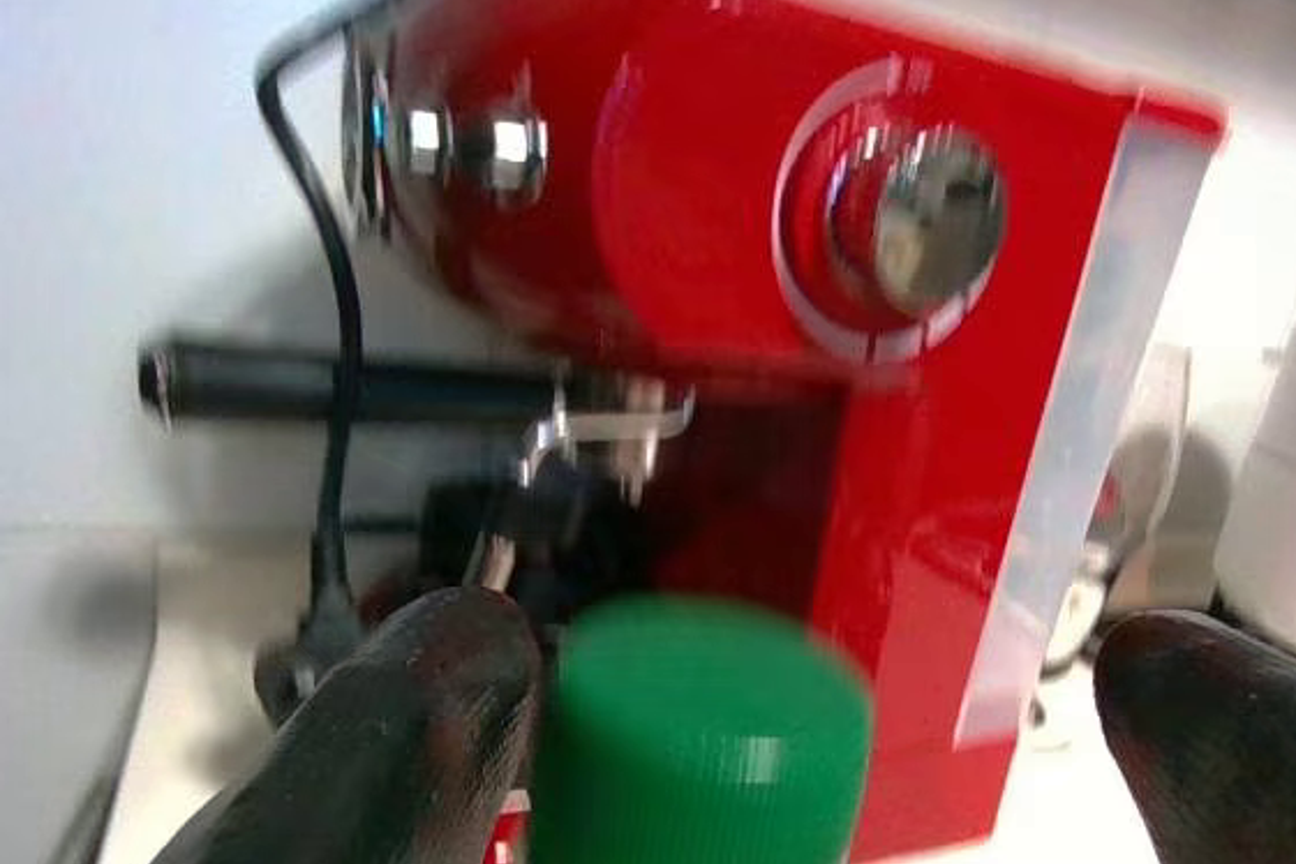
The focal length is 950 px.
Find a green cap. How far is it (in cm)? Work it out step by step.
Position in the image: (691, 768)
Edges: (535, 768), (856, 824)
Apparent size = sqrt((856 - 535)^2 + (824 - 768)^2) = 326 px
True size ≈ 2.9 cm
Distance = focal length * true size / apparent size = 950 * 2.9 / 326 = 8.5 cm
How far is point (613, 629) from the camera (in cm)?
9.6
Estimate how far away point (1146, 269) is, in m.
0.292
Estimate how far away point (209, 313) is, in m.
0.380
